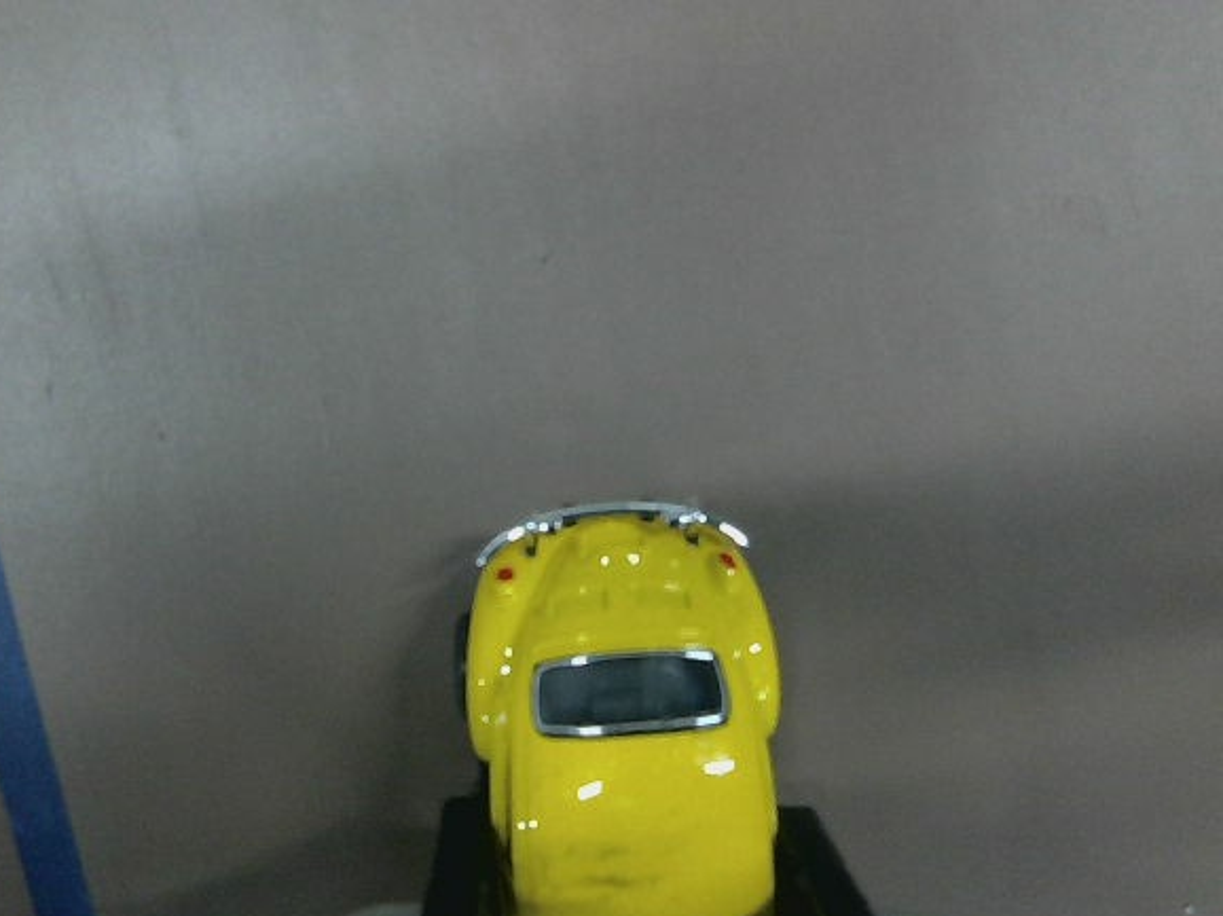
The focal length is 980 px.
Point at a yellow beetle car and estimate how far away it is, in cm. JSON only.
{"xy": [623, 682], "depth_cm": 13.4}
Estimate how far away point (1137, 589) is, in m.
0.167
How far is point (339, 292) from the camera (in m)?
0.159
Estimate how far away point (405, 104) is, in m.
0.156
